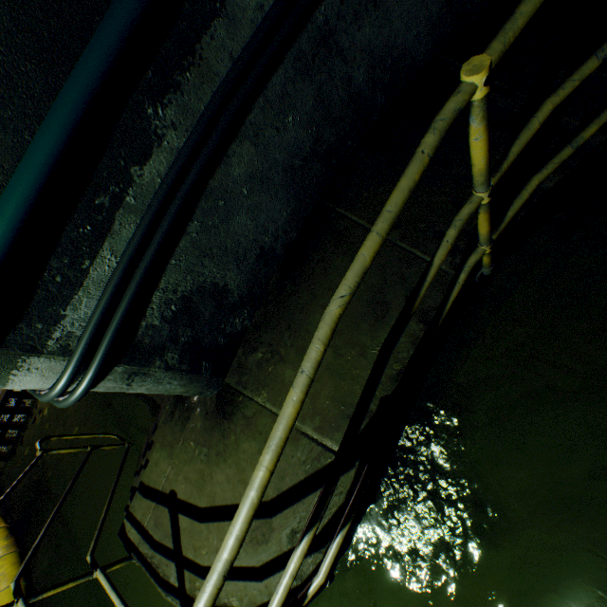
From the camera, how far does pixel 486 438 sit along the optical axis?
7.66 feet

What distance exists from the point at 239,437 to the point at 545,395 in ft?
7.53

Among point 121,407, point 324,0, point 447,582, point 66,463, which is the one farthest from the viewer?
point 66,463

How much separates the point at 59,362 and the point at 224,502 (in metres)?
1.47

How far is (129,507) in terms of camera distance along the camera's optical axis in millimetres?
2676

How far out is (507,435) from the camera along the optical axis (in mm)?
2271

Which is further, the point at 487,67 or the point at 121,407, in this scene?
the point at 121,407

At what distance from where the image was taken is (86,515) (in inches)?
175

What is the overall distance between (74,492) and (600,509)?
6.40m

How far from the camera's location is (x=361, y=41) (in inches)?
81.7

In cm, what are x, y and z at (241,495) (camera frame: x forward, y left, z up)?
(215, 44, -136)

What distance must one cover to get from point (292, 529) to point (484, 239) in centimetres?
201

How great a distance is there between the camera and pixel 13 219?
118 centimetres

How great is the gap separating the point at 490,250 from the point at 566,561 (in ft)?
6.82

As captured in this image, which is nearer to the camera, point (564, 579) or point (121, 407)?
point (564, 579)

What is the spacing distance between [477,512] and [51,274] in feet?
10.1

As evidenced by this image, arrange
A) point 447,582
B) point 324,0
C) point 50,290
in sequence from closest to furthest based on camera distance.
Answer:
point 50,290, point 324,0, point 447,582

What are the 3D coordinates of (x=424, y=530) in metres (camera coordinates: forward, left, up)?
(2.36, -0.94, -1.77)

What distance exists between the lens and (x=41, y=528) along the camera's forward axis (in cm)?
469

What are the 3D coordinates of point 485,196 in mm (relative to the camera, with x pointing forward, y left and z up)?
(1184, -708, 416)

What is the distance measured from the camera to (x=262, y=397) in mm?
2307

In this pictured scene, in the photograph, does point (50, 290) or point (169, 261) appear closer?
point (50, 290)

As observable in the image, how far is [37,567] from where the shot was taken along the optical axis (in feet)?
14.4
